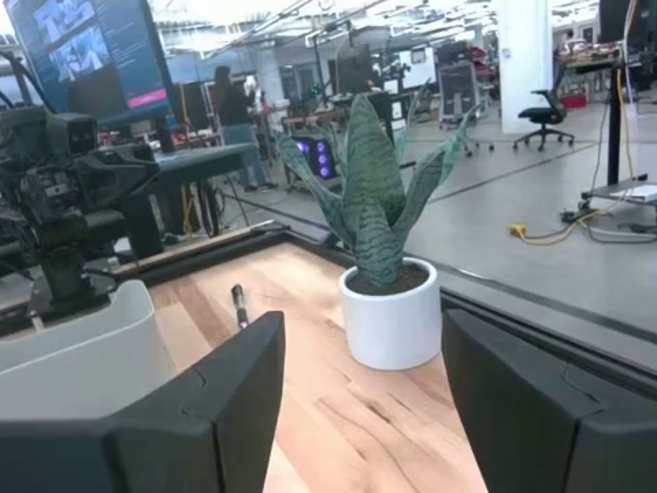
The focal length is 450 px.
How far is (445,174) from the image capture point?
40.0 cm

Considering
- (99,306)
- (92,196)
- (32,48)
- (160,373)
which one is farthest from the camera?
(32,48)

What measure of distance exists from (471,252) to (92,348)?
2.803 meters

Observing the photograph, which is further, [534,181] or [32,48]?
[534,181]

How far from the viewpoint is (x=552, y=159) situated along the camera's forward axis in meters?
4.690

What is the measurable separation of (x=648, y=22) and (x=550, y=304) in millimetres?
1849

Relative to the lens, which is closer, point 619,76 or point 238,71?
point 619,76

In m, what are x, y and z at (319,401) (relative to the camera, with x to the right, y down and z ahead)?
(-0.008, 0.136, 0.388)

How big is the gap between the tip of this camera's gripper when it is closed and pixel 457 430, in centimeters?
26.5

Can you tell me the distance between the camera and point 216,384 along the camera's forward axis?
6.8 cm

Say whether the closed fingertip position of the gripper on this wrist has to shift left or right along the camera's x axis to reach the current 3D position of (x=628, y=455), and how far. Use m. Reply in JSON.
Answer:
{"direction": "right", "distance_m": 0.026}

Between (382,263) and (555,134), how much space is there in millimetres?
5986

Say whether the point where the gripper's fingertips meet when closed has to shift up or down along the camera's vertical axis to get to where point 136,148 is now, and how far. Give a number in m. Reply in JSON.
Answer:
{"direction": "up", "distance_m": 0.156}

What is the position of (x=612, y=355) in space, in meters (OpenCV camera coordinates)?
(0.227, 0.087, 0.356)

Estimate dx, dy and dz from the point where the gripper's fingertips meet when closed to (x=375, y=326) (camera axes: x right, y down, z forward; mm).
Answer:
(34, 53, 296)

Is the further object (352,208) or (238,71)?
(238,71)

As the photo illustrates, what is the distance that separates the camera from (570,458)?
61mm

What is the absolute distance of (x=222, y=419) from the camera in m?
0.061

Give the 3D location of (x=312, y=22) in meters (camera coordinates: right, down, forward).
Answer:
(-0.175, -2.445, 4.858)

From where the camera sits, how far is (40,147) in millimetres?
567

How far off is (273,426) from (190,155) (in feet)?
4.158

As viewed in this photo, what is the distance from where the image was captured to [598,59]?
2.776 meters

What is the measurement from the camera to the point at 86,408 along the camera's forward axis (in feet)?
1.349

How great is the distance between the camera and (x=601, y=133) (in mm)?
5146

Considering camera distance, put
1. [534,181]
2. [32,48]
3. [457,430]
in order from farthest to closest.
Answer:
1. [534,181]
2. [32,48]
3. [457,430]

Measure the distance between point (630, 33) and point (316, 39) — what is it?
3.118 m

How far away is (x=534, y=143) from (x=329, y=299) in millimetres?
5792
